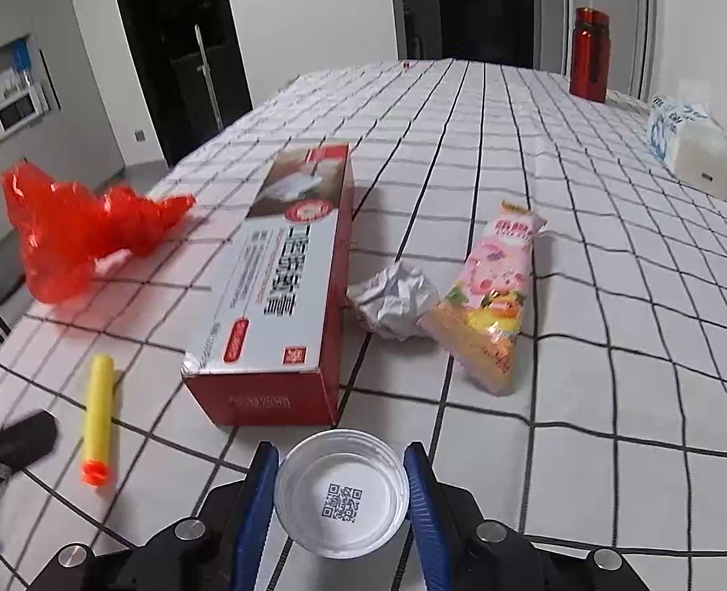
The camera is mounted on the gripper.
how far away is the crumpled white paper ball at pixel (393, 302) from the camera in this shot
165 mm
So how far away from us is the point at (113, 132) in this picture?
2465 mm
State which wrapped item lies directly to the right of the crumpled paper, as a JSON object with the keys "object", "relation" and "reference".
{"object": "pink and yellow snack packet", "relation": "next to", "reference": "crumpled paper"}
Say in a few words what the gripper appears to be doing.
Holding a small round container
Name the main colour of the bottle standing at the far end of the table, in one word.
Red
